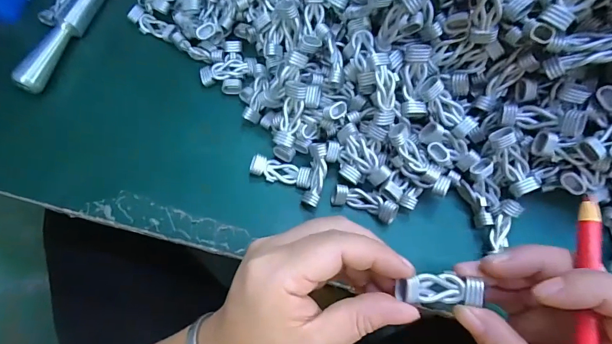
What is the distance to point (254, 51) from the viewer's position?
0.305 m

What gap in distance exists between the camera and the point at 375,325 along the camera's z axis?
0.187 m

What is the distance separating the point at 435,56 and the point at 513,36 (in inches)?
1.75

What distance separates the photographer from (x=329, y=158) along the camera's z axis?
0.263m

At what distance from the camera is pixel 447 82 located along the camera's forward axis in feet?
0.842

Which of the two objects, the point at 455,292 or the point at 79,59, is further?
the point at 79,59

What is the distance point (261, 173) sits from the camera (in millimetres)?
270

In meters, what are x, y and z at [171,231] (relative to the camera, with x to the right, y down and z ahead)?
(-0.097, 0.042, 0.262)

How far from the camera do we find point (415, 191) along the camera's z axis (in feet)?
0.868

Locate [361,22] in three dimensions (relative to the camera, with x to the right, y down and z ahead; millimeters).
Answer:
(37, -101, 257)

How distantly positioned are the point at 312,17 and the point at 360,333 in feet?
0.699

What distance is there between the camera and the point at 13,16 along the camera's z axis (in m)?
0.302

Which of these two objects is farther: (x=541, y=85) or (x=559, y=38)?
(x=541, y=85)

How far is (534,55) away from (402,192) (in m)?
0.114

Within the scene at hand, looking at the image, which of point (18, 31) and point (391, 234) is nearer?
point (391, 234)

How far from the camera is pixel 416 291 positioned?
19.4 centimetres

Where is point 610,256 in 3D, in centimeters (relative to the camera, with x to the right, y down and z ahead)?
(20.9, 5.8, 27.0)

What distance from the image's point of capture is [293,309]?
17.5 centimetres

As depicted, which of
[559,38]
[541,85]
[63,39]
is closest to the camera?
[559,38]

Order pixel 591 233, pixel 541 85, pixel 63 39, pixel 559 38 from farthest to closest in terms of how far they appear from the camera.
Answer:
pixel 63 39 → pixel 541 85 → pixel 559 38 → pixel 591 233

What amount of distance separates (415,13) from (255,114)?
0.126 m

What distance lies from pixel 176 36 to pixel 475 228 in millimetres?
268

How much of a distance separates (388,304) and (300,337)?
4.6 cm
